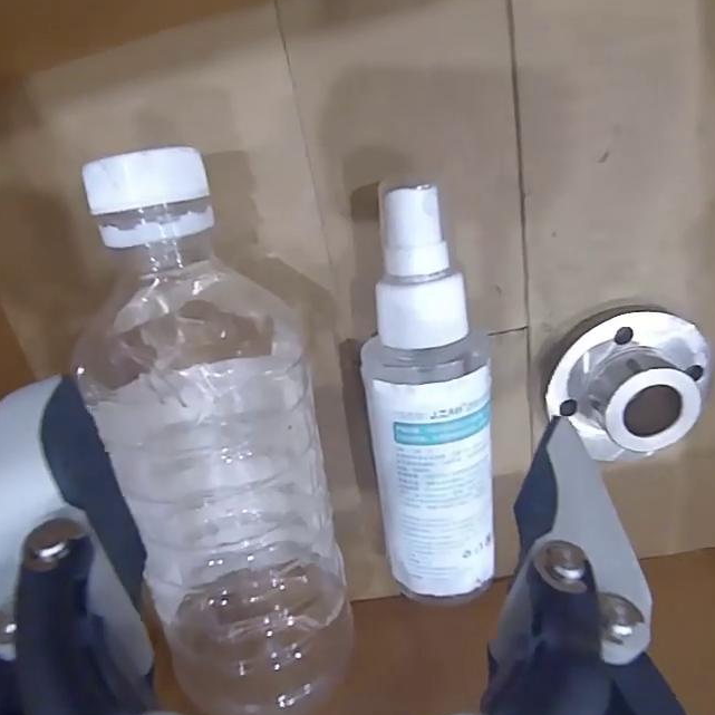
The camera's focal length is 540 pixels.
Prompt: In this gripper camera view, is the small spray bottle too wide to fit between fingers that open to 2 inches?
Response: No.

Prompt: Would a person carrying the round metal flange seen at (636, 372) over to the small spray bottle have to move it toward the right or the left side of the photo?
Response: Left.

